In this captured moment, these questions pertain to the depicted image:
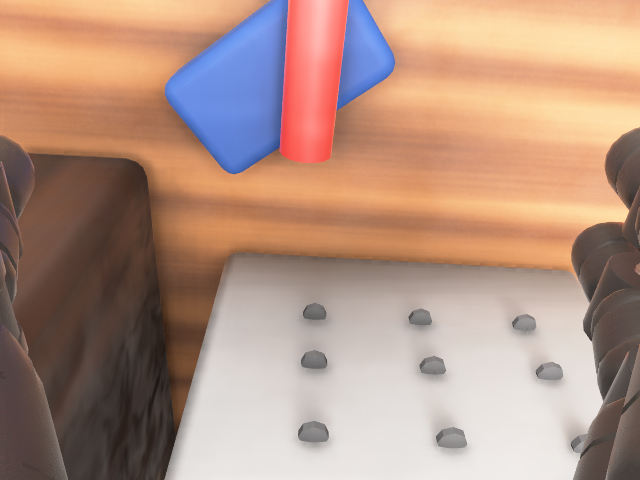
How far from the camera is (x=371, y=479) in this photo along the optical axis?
7.64 inches

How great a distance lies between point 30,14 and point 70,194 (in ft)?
0.304

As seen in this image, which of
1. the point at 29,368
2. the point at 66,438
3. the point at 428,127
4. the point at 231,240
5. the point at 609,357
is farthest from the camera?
the point at 231,240

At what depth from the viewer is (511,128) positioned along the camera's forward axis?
11.21 inches

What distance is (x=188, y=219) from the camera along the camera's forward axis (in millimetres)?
313

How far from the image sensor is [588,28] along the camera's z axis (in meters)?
0.259

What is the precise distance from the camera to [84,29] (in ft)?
0.848

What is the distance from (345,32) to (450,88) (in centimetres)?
7.4

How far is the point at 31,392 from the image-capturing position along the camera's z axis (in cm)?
7.4

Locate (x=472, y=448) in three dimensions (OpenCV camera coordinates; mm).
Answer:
(61, 83, 209)

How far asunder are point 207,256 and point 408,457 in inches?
6.98

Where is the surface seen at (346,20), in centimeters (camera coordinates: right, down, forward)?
(1.1, -9.0, 21.4)

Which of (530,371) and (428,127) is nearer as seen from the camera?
(530,371)

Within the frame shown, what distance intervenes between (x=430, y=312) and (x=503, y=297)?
48 millimetres

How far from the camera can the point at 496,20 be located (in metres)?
0.257

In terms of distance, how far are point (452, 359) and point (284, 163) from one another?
13.7cm

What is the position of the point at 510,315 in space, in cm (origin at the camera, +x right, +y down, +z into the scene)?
(10.3, 4.1, 28.5)

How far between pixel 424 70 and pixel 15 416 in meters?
0.248

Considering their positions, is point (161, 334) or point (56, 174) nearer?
point (56, 174)

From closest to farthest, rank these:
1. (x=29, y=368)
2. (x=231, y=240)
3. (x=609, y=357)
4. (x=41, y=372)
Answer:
(x=29, y=368), (x=609, y=357), (x=41, y=372), (x=231, y=240)

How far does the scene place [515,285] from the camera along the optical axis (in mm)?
310

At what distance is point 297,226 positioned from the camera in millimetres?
316

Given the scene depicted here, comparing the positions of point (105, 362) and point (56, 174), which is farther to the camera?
point (56, 174)
